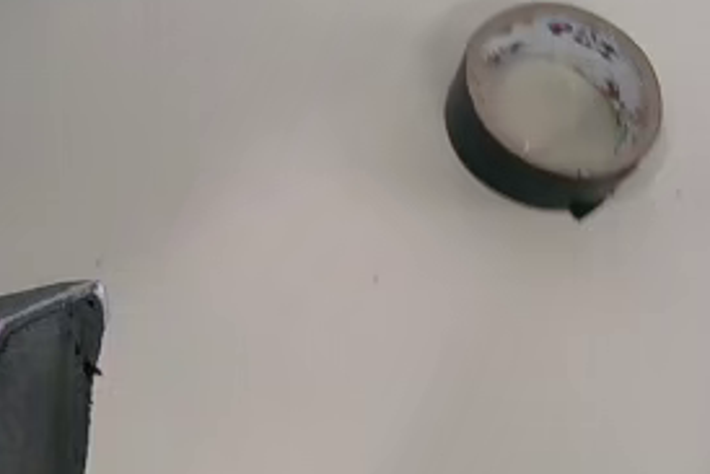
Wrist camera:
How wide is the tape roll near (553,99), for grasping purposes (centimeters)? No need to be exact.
5

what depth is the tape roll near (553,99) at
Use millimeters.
270

